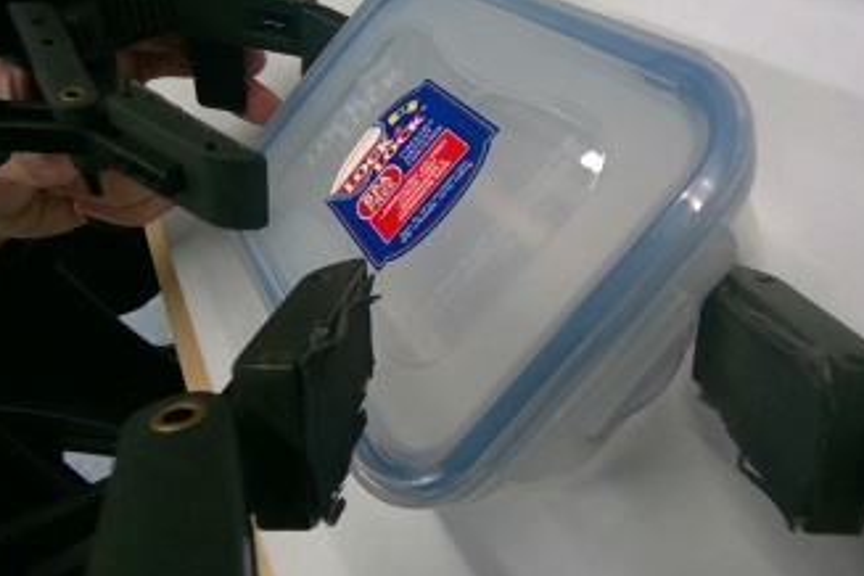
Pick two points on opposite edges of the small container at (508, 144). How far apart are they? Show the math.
Physical size ≈ 9.8 cm
Edges: (391, 499), (566, 6)
Size in the image = √((566 - 391)² + (499 - 6)²) = 523 px
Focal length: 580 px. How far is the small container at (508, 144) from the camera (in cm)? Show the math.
Distance = focal length × physical size / size in the image = 580 × 9.8 / 523 = 10.9 cm
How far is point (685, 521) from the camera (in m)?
0.115
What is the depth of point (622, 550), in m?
0.119
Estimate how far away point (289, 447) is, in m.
0.066
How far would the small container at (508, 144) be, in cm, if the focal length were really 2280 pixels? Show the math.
Distance = focal length × physical size / size in the image = 2280 × 9.8 / 523 = 42.7 cm
